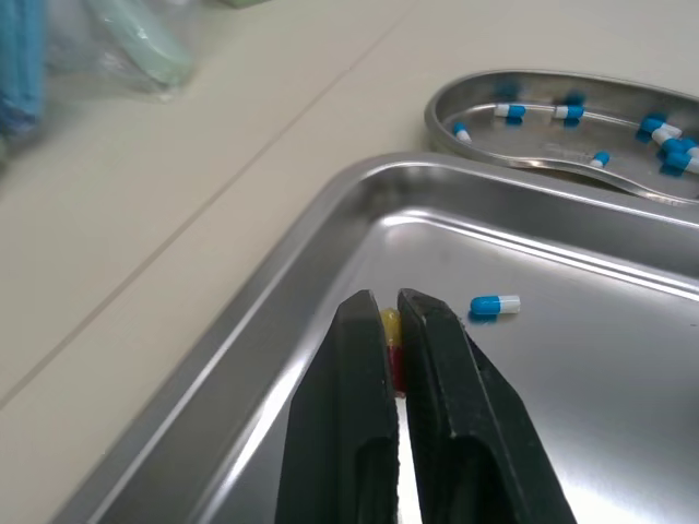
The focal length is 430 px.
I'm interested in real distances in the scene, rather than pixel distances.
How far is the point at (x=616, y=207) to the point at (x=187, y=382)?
18.1 centimeters
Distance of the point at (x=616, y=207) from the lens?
18.0 centimeters
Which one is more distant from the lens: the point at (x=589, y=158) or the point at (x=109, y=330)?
The point at (x=589, y=158)
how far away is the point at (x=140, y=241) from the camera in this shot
21.2 centimeters
